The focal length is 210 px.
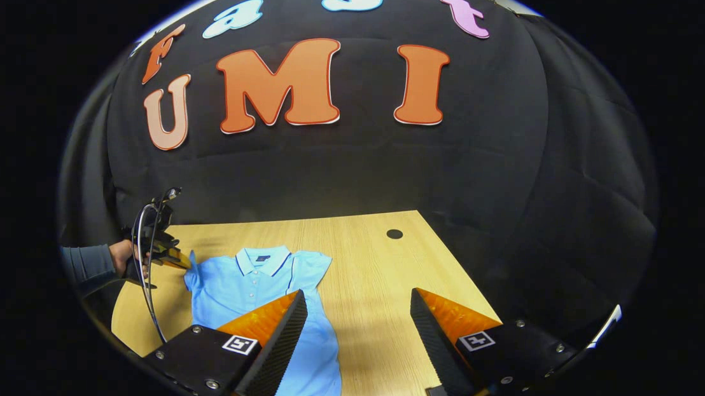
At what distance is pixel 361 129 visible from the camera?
21.75 inches

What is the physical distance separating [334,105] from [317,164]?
0.206 metres

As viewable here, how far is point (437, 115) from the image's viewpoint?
1.771 feet

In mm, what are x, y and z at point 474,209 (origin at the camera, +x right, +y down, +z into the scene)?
(494, 47, 725)

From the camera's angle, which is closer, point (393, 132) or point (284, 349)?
point (284, 349)

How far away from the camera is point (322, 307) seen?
1.222ft

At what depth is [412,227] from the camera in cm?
66.2

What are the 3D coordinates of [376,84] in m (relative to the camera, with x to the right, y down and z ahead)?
(0.065, -0.351, 0.473)

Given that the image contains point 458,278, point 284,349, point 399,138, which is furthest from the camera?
point 399,138

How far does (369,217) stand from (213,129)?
0.628 meters

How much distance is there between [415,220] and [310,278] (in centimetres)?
43.6

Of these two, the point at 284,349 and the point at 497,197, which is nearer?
the point at 284,349

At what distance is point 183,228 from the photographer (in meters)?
0.633

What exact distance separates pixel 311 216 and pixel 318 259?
24.5cm

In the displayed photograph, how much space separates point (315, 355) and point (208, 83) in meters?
0.790

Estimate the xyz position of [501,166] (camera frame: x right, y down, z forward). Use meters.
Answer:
(0.532, -0.134, 0.584)

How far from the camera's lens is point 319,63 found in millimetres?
420

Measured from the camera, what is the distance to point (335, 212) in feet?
2.368

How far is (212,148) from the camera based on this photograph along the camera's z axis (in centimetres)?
51.3

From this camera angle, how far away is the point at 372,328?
0.320m

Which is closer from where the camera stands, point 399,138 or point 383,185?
point 399,138

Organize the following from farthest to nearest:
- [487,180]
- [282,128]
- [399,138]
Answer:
[487,180], [399,138], [282,128]

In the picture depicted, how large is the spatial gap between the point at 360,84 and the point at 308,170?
1.067 feet
